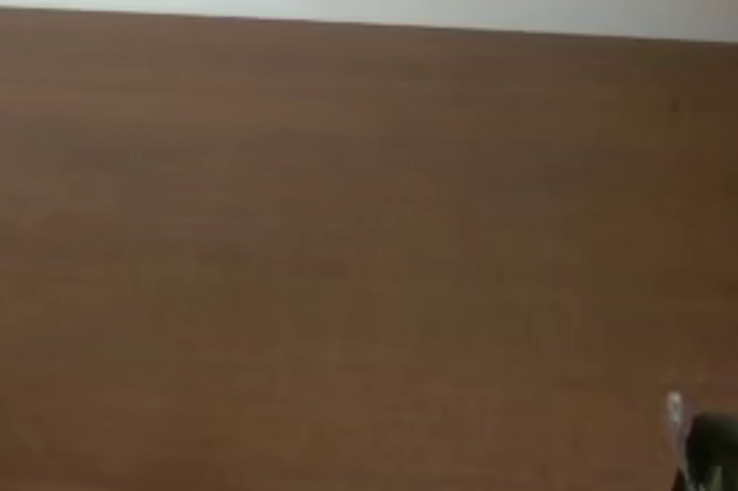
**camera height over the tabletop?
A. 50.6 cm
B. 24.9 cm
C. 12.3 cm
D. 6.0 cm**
B

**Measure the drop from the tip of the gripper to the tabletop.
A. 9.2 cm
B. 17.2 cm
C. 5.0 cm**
B

